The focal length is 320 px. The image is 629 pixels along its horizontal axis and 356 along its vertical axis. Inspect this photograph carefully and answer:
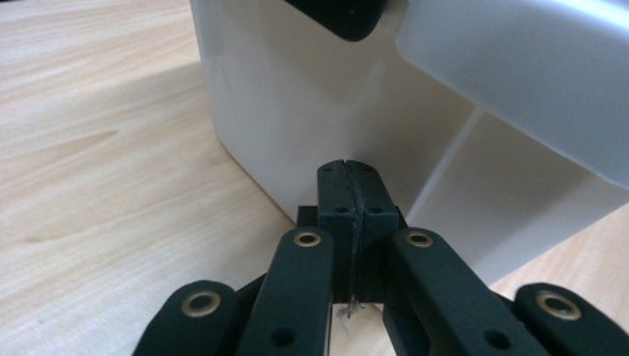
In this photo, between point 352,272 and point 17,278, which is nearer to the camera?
point 352,272

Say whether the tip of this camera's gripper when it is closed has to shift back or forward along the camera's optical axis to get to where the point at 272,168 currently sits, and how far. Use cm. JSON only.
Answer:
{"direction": "forward", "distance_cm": 5.1}

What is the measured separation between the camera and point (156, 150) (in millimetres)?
192

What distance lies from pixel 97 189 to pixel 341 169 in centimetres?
14.4

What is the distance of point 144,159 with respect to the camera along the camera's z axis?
0.187 metres

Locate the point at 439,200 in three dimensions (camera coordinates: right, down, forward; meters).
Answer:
(0.033, 0.006, 0.086)

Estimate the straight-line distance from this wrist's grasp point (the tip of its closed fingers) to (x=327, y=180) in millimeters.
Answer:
22

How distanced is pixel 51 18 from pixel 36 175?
17.9 cm

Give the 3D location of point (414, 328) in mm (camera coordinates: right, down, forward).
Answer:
(22, 33, 70)

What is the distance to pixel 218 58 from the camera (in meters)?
0.149

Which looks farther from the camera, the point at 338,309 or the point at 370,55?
the point at 338,309

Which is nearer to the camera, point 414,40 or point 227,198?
point 414,40

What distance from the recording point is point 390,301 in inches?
3.13

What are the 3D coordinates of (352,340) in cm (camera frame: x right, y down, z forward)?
(1.6, 7.0, 13.9)

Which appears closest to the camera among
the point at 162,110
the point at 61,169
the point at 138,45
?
the point at 61,169

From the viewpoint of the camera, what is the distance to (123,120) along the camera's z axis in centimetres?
20.4

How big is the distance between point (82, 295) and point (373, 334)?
4.99 inches

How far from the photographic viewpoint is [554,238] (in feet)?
0.239

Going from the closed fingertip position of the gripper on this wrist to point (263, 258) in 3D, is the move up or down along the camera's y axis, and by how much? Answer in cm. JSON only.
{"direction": "down", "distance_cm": 3.2}

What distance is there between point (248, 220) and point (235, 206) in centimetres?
1.1

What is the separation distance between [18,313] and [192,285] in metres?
0.122

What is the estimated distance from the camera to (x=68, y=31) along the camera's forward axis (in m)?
0.259

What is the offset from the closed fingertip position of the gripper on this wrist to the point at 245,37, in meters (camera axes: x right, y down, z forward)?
(-0.034, -0.058, 0.001)

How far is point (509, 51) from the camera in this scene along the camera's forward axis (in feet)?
0.170

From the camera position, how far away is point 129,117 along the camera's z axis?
20.6cm

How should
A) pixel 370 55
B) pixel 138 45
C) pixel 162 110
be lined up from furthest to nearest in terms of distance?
pixel 138 45, pixel 162 110, pixel 370 55
